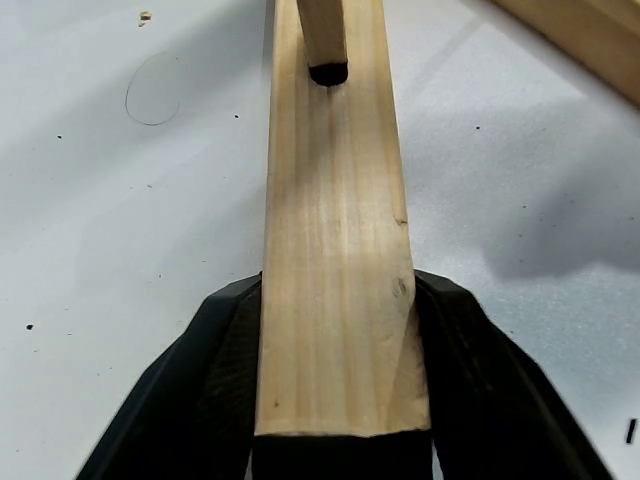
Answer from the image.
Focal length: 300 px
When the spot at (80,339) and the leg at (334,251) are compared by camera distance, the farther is the spot at (80,339).
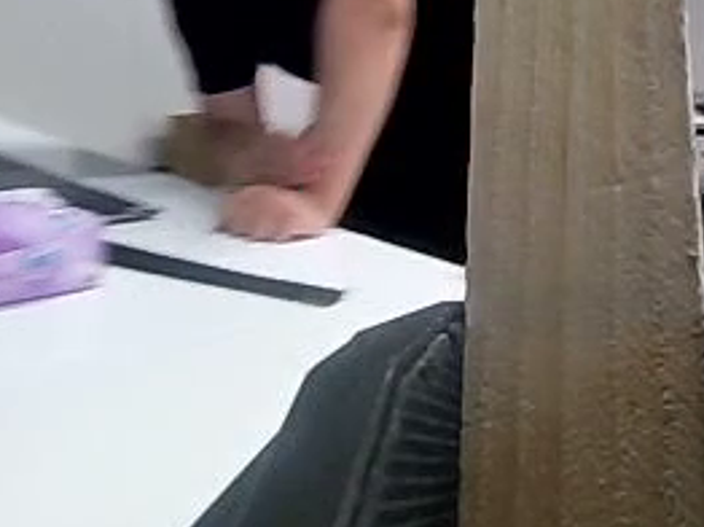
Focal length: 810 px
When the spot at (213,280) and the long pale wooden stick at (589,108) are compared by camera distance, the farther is the spot at (213,280).
